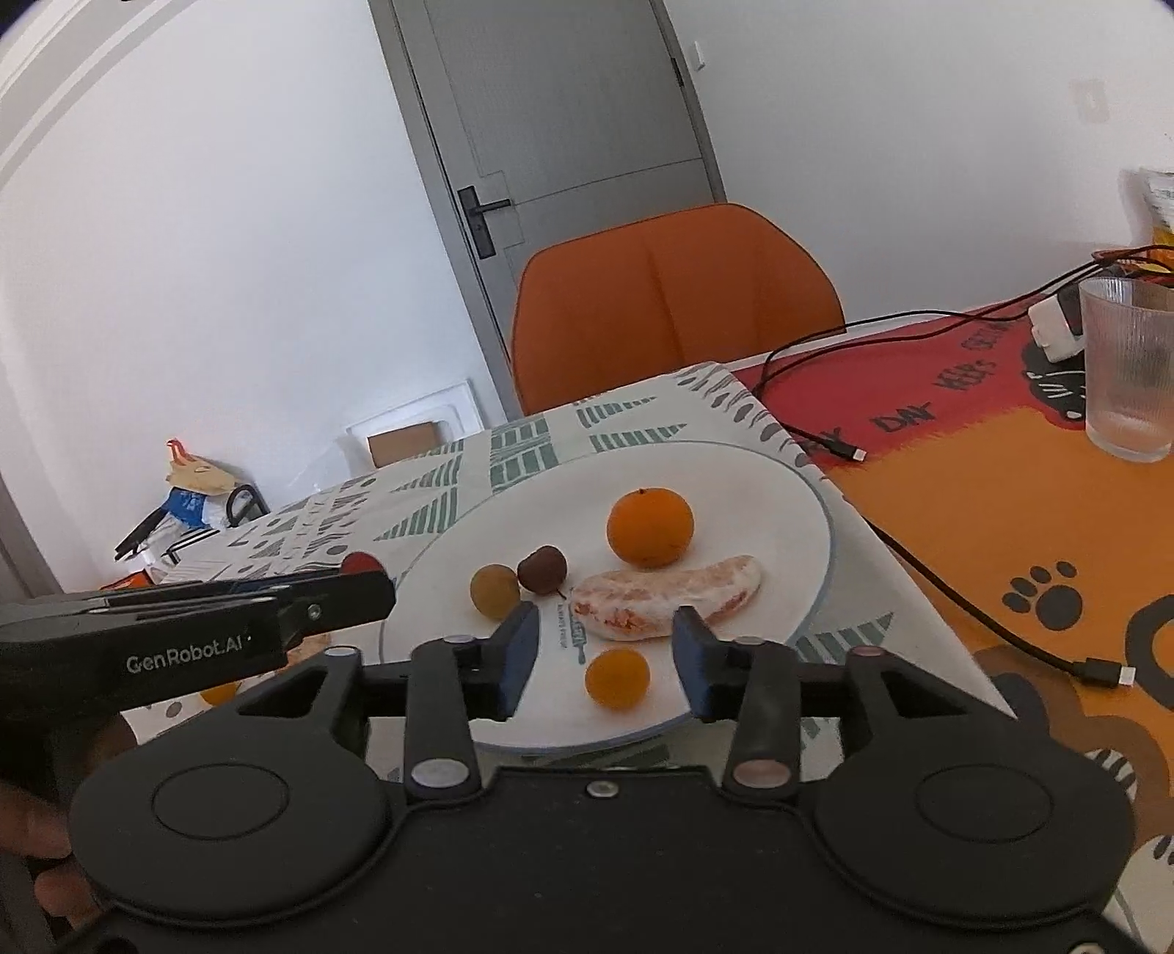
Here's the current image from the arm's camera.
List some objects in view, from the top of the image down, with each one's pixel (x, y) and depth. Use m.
gray door: [551, 122]; 1.400 m
orange chair: [596, 313]; 0.752 m
brown cardboard box: [386, 448]; 1.726 m
white plate: [742, 501]; 0.264 m
small orange fruit: [653, 528]; 0.260 m
dark brown round fruit: [544, 572]; 0.271 m
olive brown round fruit: [494, 591]; 0.262 m
white sausage: [623, 605]; 0.226 m
small orange fruit: [618, 679]; 0.191 m

